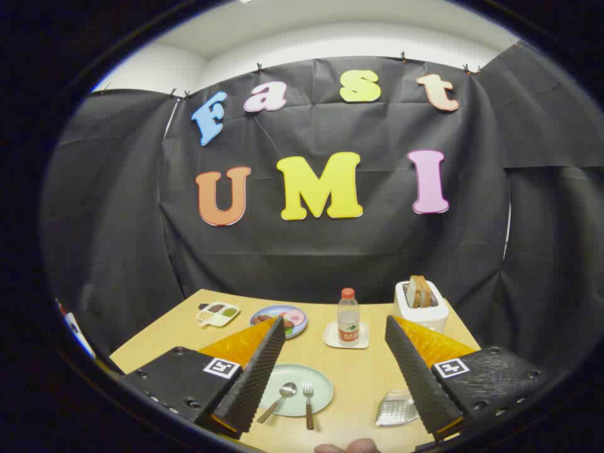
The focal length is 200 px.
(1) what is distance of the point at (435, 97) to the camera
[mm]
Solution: The depth is 577 mm.
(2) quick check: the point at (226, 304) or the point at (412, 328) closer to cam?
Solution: The point at (412, 328) is closest.
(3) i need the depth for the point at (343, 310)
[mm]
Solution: It's 441 mm away.
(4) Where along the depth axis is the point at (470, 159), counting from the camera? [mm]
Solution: About 564 mm.
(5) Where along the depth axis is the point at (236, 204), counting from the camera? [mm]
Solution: Maybe 891 mm.
